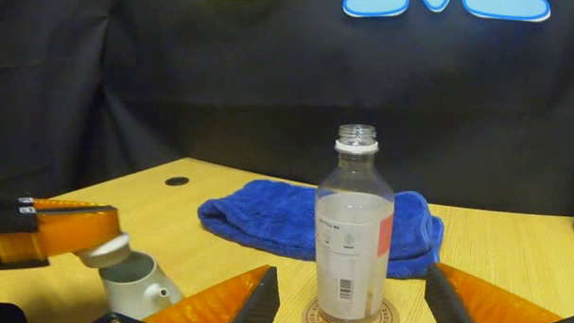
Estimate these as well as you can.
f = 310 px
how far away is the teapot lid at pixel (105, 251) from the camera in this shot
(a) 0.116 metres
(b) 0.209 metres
b

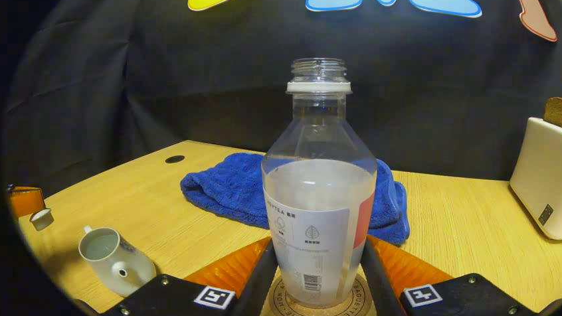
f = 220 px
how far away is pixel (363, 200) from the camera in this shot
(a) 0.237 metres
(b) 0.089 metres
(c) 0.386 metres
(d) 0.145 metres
b

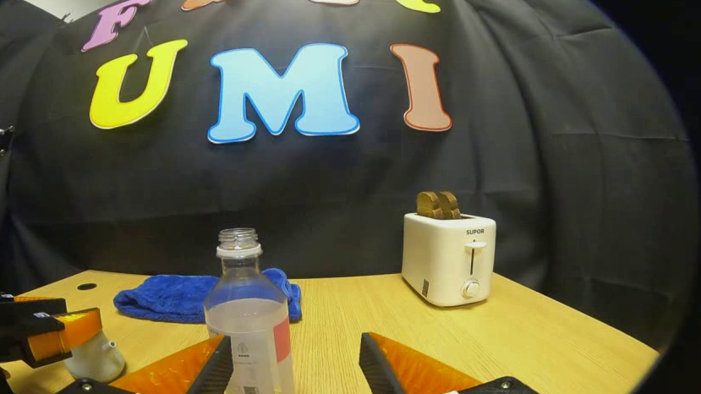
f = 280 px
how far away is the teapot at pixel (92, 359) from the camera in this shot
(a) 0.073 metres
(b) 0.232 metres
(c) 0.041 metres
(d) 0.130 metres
d

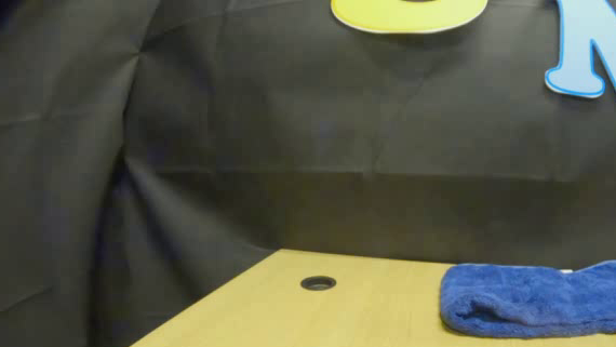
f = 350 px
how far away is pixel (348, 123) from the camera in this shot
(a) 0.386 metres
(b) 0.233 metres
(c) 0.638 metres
c

